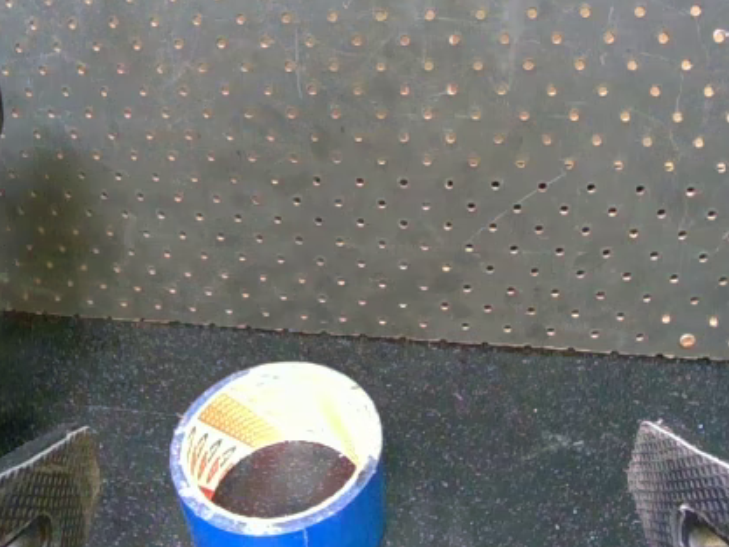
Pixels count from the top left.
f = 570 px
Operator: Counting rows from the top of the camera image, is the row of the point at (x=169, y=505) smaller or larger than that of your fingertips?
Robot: Larger
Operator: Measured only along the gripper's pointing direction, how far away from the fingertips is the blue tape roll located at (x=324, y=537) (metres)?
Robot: 0.060 metres
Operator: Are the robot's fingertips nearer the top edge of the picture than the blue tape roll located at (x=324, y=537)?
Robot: Yes
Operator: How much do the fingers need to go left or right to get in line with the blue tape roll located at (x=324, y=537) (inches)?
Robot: Left 0.6 inches
